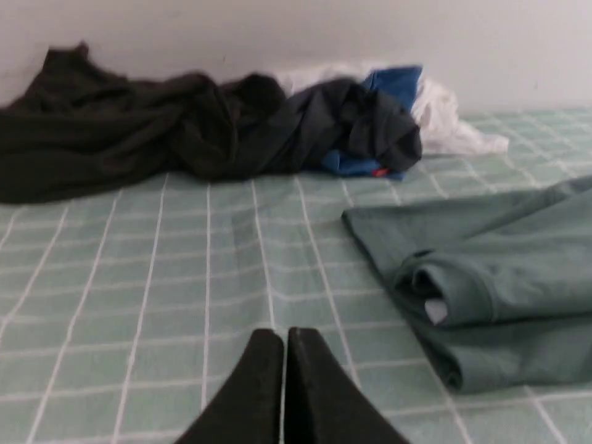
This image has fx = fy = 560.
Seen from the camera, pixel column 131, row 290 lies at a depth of 43 cm.
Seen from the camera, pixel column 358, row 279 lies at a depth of 44 cm.
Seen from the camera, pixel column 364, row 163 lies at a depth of 61 cm.
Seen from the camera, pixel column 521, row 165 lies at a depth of 64 cm.
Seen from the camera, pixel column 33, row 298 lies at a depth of 42 cm.
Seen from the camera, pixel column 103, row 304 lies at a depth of 42 cm.
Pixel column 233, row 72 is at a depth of 74 cm.
